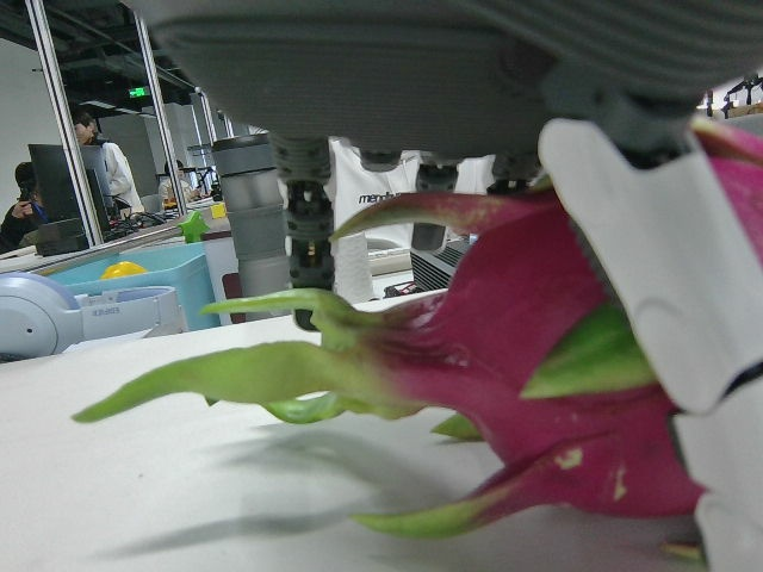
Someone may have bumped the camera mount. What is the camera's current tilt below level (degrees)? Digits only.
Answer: 14
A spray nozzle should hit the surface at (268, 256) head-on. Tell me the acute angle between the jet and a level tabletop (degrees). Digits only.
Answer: 2
